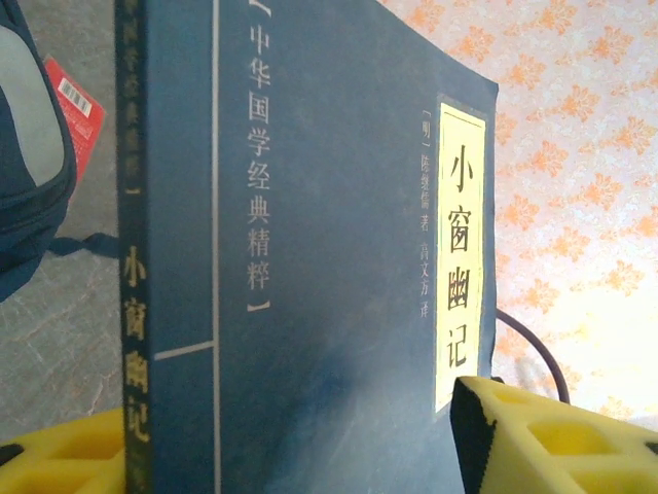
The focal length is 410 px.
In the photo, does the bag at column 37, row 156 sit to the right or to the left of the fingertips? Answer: left
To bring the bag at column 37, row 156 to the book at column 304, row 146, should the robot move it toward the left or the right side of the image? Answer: right
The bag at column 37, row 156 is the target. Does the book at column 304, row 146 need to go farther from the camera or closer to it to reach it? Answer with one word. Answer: farther
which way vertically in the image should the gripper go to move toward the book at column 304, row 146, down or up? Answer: up
